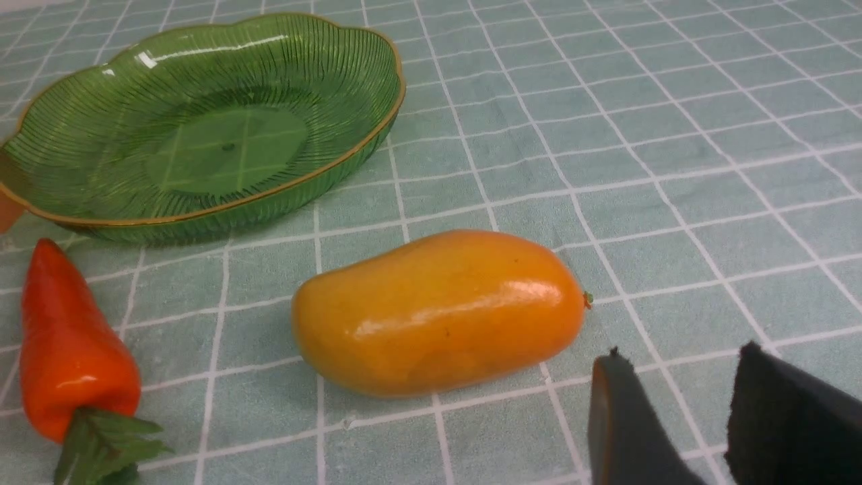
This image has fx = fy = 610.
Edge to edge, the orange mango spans 6.2 cm.
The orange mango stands 5.1 cm high.
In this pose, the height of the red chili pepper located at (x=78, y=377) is 4.1 cm.
